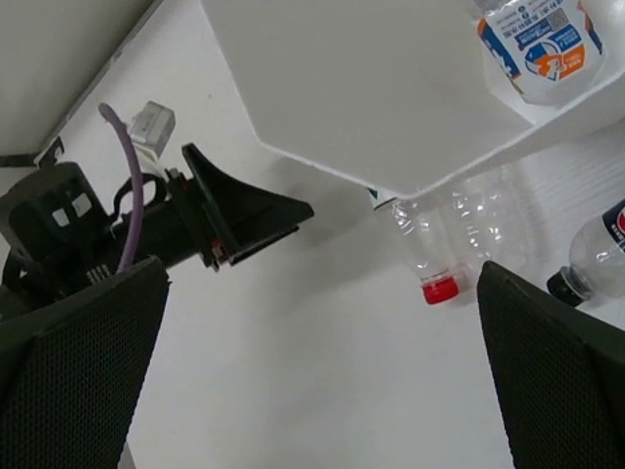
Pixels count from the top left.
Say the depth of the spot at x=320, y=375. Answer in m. 0.640
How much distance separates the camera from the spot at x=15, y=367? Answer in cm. 8.6
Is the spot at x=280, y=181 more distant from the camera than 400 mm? yes
